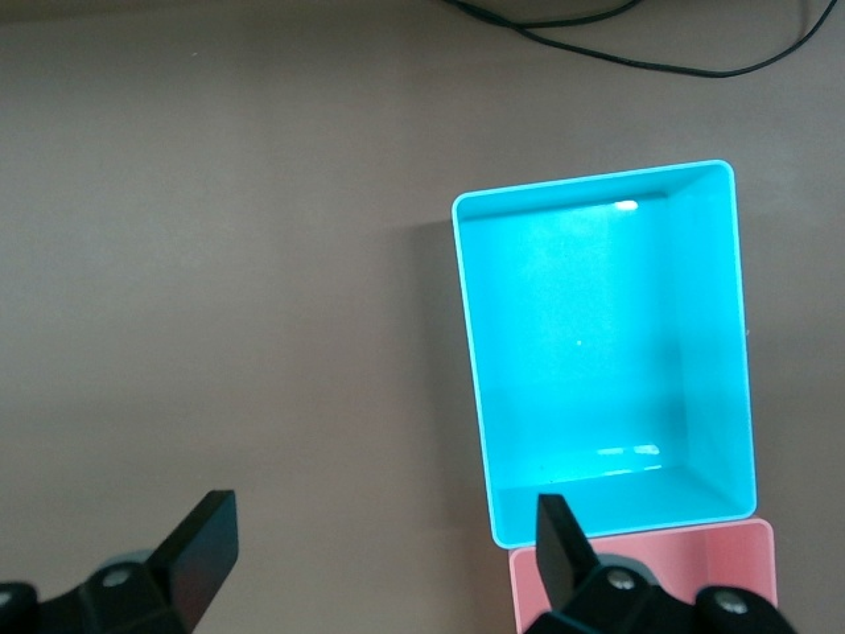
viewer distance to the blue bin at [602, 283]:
537 mm
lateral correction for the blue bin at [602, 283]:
right
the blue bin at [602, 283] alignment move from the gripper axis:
right 201 mm, then up 54 mm
